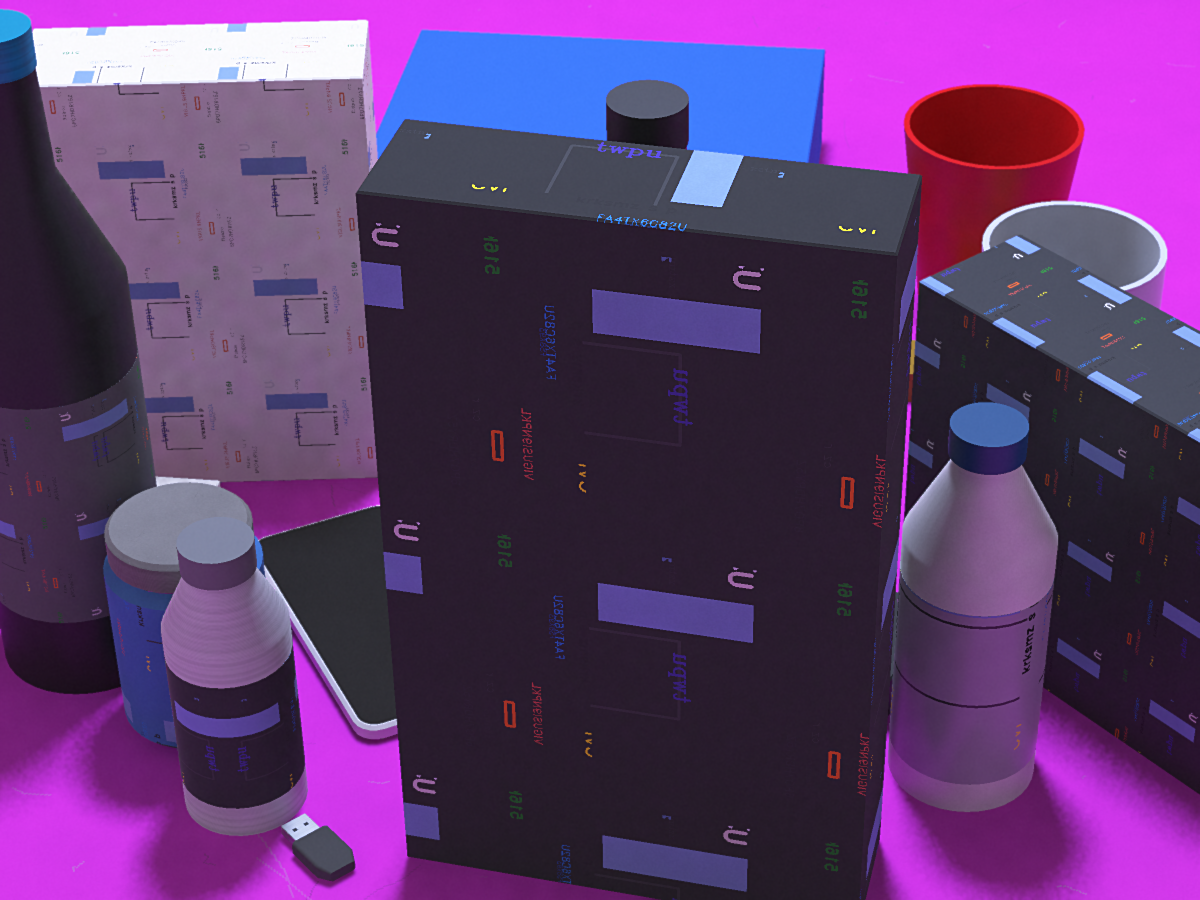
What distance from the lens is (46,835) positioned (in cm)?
107.3

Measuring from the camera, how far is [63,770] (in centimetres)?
110.5

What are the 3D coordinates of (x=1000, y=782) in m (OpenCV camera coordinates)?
(0.163, 0.135, 1.071)

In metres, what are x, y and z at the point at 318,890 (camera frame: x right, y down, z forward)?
(-0.112, 0.175, 1.045)

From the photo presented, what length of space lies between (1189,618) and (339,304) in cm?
41.6

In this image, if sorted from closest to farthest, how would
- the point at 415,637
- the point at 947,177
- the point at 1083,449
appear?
the point at 415,637, the point at 1083,449, the point at 947,177

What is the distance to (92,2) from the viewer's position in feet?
5.62

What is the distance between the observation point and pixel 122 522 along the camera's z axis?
42.48 inches

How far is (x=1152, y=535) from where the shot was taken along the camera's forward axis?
1.04m

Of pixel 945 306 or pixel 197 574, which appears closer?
pixel 197 574

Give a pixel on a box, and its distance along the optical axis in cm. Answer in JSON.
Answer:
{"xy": [639, 505], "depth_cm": 92.8}

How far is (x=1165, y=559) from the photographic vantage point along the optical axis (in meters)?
1.04

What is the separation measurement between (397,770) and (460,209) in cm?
31.4

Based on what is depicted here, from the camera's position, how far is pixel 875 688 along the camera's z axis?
3.156 feet

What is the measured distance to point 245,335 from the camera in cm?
122.4

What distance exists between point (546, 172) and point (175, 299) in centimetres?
36.7

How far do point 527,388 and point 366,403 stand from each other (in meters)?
0.35

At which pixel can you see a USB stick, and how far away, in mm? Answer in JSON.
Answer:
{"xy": [319, 848], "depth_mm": 1054}
